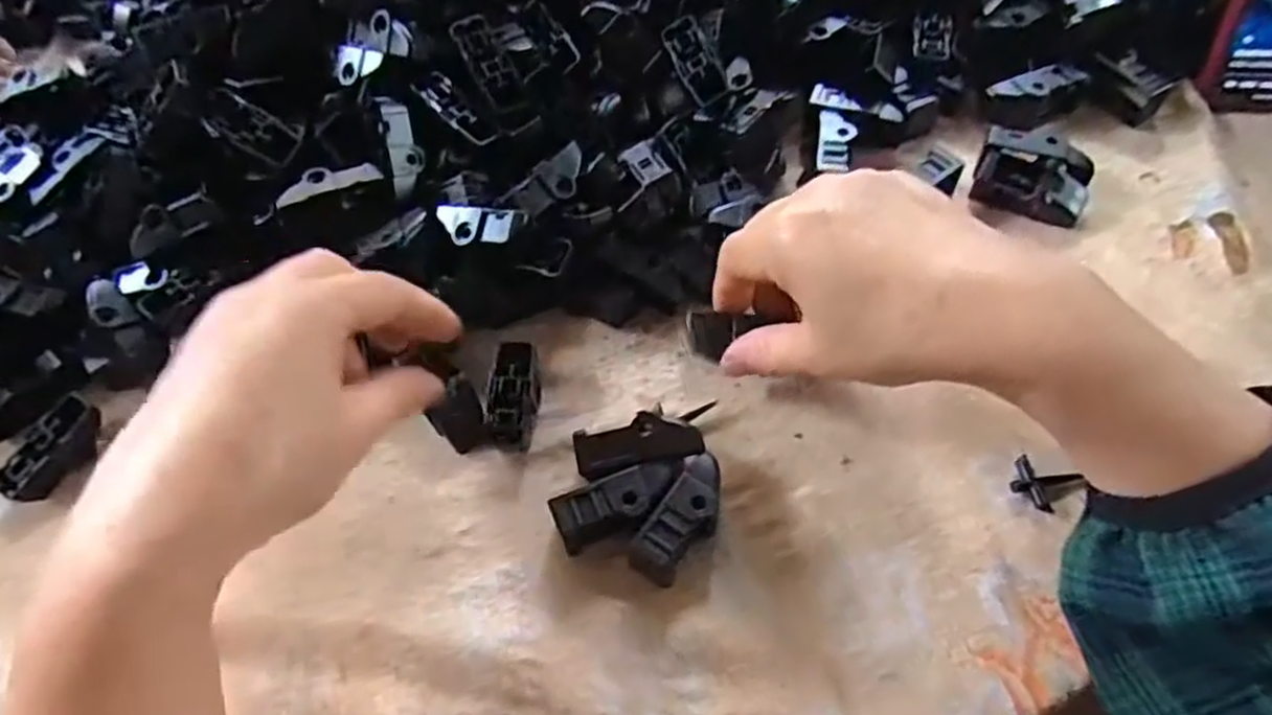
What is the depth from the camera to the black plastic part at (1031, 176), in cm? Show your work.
Edge pixels: (978, 158), (1089, 192)
Actual span across the view: about 5.4 cm
Span in the image = sqrt((1089 - 978)^2 + (192 - 158)^2) = 116 px
Focal length: about 750 px
Distance = focal length * actual span / span in the image = 750 * 5.4 / 116 = 34.9 cm
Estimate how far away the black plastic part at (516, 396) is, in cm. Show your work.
Edge pixels: (517, 341), (509, 451)
Actual span across the view: about 4.6 cm
Span in the image = sqrt((517 - 509)^2 + (451 - 341)^2) = 110 px
Distance = focal length * actual span / span in the image = 750 * 4.6 / 110 = 31.4 cm
